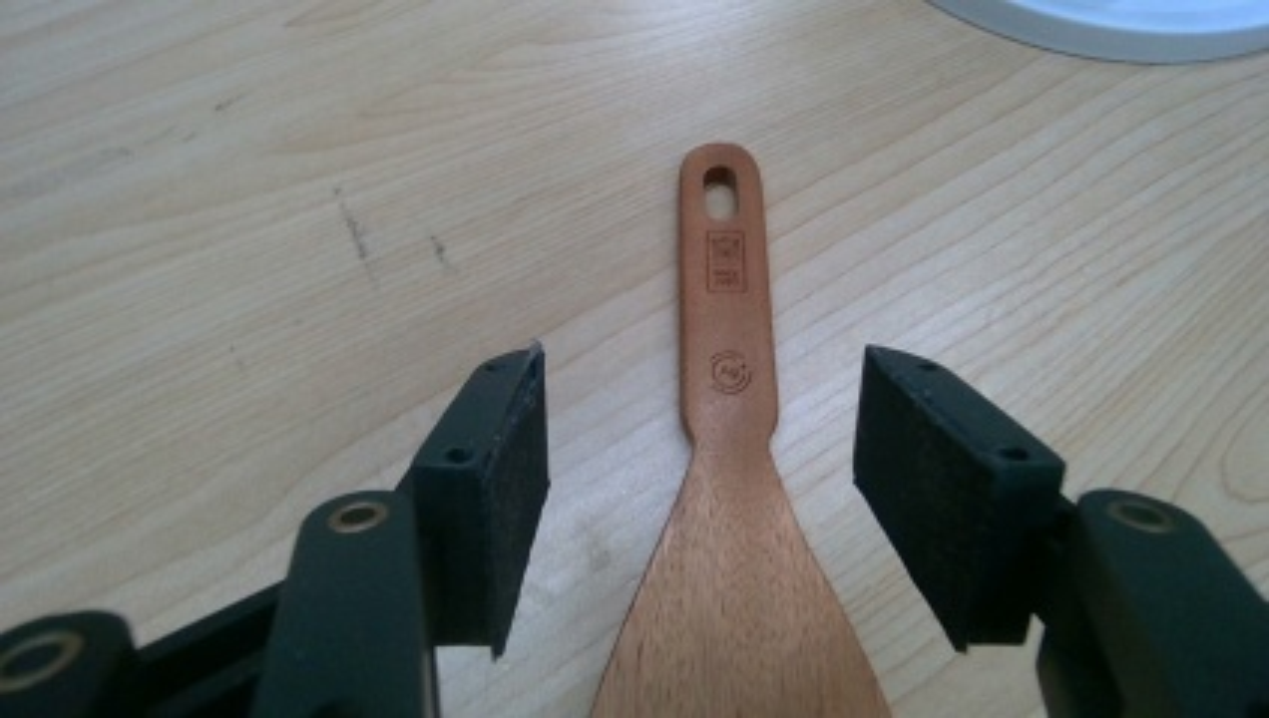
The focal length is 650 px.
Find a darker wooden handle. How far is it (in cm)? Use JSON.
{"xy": [725, 294], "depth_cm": 17.7}
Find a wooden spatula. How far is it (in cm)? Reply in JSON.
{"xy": [737, 644], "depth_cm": 14.5}
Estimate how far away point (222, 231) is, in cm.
20.0
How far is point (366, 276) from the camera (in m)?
0.192
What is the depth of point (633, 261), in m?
0.192
